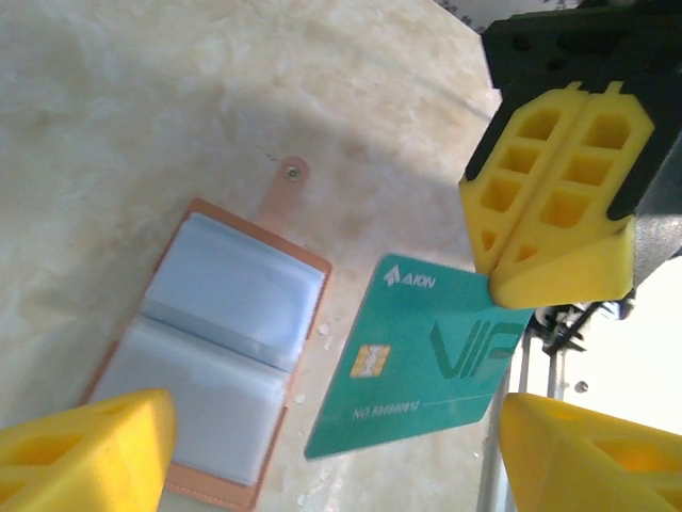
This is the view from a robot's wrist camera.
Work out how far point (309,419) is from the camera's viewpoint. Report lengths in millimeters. 255 mm.
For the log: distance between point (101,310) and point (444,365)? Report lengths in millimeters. 193 mm.
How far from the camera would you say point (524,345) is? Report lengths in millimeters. 349 mm.
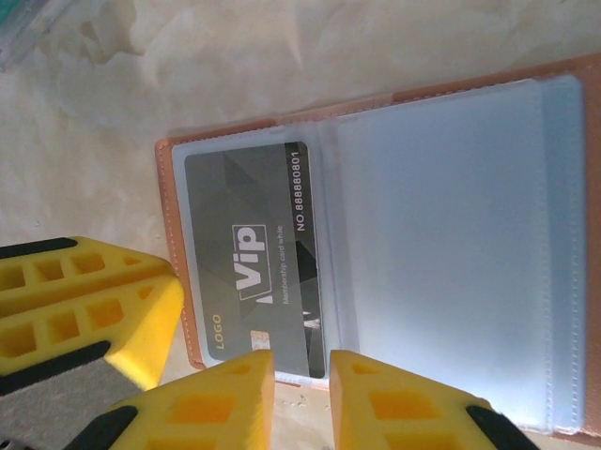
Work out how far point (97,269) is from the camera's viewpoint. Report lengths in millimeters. 136 mm.
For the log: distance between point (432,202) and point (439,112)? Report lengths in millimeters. 26 mm.
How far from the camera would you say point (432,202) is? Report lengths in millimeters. 108 mm.
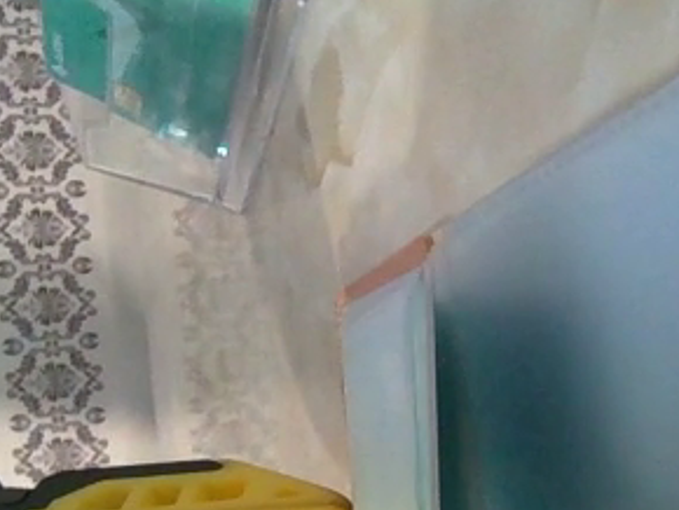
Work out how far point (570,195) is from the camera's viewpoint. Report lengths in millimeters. 96 mm.
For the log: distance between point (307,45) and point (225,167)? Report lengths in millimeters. 78 mm.
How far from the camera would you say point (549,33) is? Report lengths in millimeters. 108 mm.
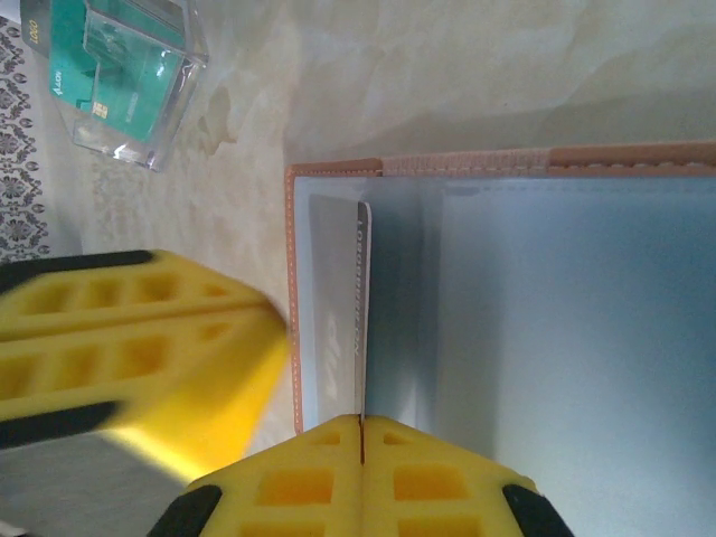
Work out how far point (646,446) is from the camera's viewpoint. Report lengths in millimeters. 71 mm.
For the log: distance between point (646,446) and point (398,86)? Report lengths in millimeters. 94 mm.
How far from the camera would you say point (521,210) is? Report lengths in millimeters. 83 mm.
